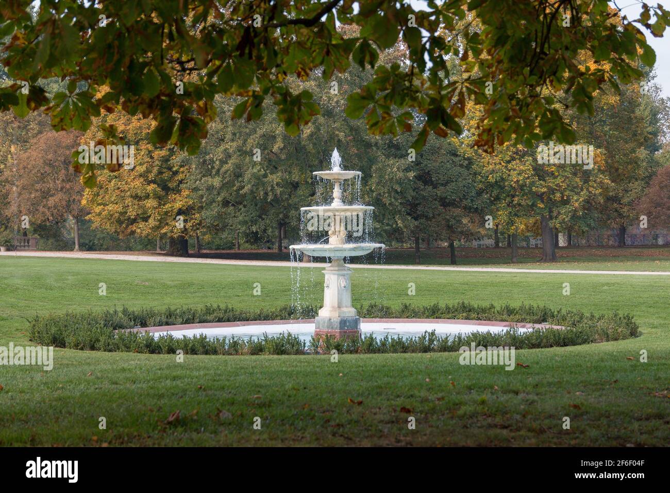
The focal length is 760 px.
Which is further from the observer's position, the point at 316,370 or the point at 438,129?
the point at 316,370

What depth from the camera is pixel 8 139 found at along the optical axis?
53.3m

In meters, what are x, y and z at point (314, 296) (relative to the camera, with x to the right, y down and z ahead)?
(-0.67, 1.63, 24.73)

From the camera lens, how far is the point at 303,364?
9.62 m

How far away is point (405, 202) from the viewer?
144 feet

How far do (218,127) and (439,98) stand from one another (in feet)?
114

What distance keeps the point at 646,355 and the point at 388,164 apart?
99.0 feet

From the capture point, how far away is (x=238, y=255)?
48000 mm

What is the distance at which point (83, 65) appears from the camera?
5.11m

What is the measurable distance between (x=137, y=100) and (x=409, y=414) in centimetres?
338

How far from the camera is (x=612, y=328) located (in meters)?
14.1

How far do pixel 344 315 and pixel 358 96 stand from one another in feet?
30.0

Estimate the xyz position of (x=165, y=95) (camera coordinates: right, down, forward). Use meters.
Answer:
(-1.29, -1.15, 5.75)

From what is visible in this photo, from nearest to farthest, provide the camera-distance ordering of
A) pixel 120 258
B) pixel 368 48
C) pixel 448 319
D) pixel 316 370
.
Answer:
1. pixel 368 48
2. pixel 316 370
3. pixel 448 319
4. pixel 120 258

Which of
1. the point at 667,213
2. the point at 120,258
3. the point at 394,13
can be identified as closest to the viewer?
the point at 394,13

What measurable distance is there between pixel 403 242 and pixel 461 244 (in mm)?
22300

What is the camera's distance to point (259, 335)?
14797 millimetres

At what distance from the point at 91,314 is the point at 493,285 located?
43.3ft

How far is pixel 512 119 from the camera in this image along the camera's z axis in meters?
6.51

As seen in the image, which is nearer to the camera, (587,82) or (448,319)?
(587,82)

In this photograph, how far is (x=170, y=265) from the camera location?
33.2 m

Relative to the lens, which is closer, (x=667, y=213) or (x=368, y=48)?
(x=368, y=48)

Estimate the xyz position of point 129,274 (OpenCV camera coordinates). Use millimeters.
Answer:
(-7392, 990, 27109)
